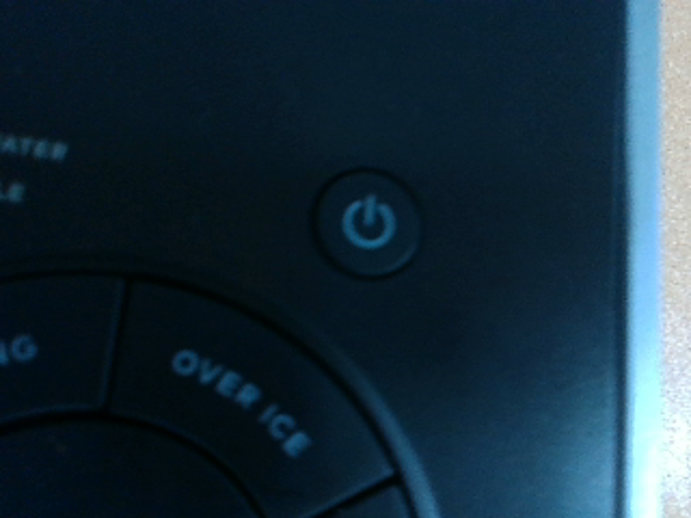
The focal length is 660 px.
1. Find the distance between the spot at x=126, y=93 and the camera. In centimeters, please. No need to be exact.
about 7 centimeters
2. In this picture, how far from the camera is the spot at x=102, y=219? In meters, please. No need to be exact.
about 0.07 meters
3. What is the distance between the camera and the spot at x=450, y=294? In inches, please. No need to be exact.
about 3 inches
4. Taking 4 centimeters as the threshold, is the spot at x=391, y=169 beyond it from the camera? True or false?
true
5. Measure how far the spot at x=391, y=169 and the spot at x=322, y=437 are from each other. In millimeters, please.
about 30 millimeters
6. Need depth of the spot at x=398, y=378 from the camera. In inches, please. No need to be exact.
about 3 inches
